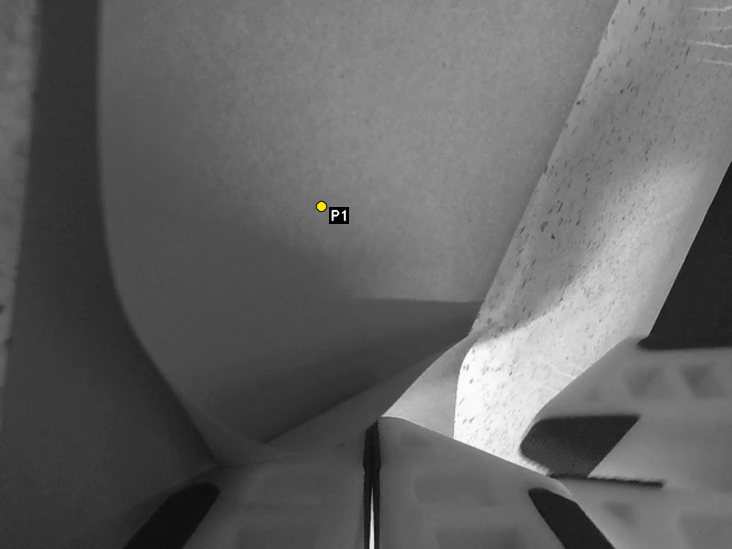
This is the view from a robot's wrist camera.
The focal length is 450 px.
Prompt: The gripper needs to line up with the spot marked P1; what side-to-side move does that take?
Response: 7 mm to the left, roughly.

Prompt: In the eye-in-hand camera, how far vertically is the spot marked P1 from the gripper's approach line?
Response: Shift 53 mm up to line up.

